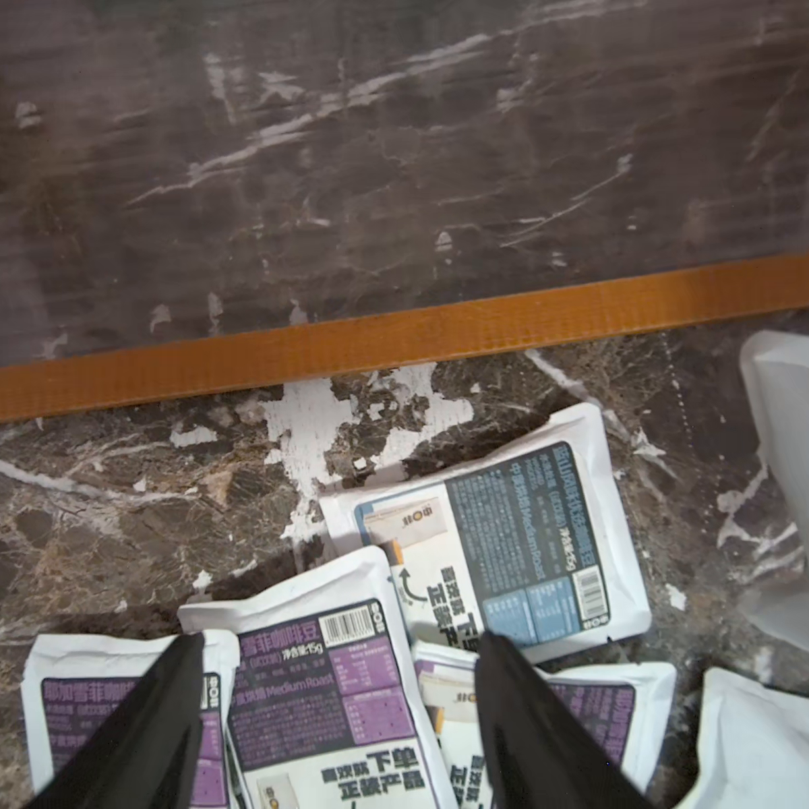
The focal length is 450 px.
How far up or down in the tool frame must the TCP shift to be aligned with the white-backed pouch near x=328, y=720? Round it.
Down by 4 inches.
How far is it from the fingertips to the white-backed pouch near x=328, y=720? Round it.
Roughly 5 inches.
